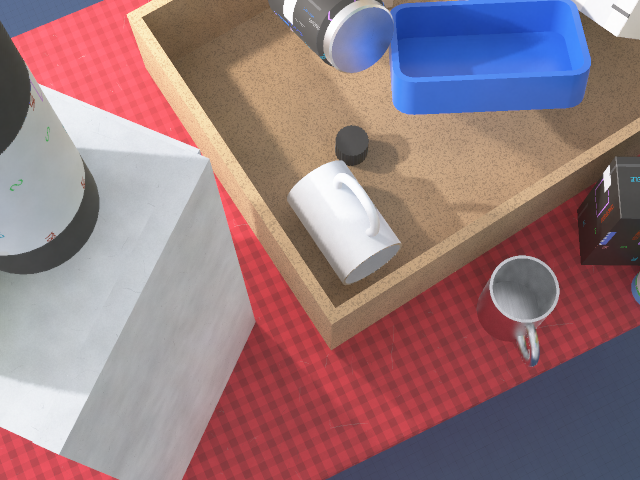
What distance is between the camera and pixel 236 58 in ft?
3.811

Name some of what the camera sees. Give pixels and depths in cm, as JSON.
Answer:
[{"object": "cap", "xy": [351, 145], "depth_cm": 109.4}, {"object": "mug", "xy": [343, 222], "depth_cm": 101.9}]

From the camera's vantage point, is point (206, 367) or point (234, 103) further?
point (234, 103)

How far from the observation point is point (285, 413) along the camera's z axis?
1.035m

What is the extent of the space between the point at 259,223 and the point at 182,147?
374 millimetres

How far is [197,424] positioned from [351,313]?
18.9 cm

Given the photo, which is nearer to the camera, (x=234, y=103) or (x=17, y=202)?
(x=17, y=202)

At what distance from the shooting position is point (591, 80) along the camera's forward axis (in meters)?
1.151

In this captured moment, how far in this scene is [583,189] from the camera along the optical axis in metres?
1.108

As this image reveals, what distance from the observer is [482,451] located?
1.892 meters

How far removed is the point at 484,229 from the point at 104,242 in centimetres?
46.4

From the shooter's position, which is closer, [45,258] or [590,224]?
[45,258]

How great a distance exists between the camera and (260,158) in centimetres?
112.2

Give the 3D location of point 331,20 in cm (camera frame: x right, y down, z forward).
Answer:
(1.1, -21.6, 97.5)

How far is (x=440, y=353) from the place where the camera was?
105.4cm

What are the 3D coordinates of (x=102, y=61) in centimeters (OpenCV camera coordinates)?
(-25.6, -21.0, 116.4)

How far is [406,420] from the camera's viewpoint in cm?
103.2

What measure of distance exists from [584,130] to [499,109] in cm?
17.2
